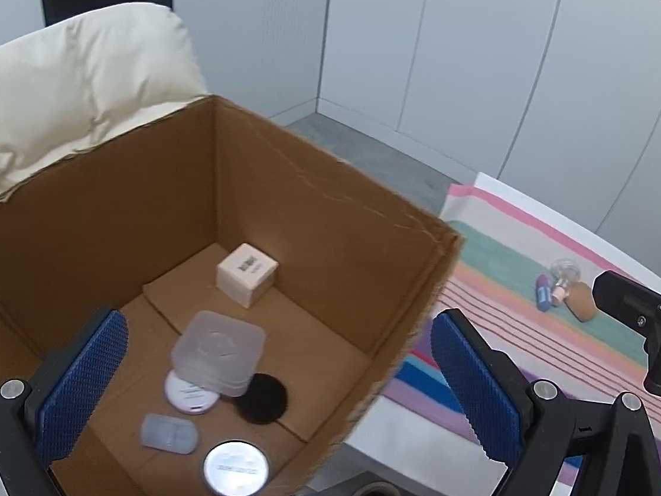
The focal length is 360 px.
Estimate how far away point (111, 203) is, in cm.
31.6
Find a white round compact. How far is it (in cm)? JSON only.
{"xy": [192, 392], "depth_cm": 31.8}
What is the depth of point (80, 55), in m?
0.42
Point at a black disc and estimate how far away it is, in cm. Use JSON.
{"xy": [263, 398], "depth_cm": 32.6}
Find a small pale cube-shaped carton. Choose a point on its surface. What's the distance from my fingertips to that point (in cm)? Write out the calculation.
Where the fingertips would meet: at (276, 301), depth ≈ 13.1 cm
Small pale cube-shaped carton: at (248, 274), depth ≈ 40.0 cm
Forward = object depth - fingertip depth = 40.0 - 13.1 = 26.9 cm
Right of the fingertips ≈ -3.2 cm
Down from the fingertips ≈ 4.0 cm
Distance = sqrt(forward^2 + right^2 + down^2) = sqrt(26.9^2 + (-3.2)^2 + 4.0^2) = 27.4 cm
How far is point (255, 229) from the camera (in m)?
0.42
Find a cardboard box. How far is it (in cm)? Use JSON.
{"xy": [44, 222], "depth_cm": 26.2}
